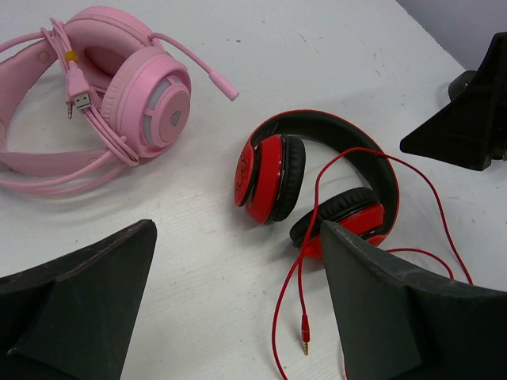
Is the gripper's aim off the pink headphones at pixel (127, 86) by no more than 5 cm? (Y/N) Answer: N
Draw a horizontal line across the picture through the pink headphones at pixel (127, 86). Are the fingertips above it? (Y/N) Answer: N
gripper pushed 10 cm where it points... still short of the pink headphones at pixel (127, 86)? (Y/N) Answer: Y
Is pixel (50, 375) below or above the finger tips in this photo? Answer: below
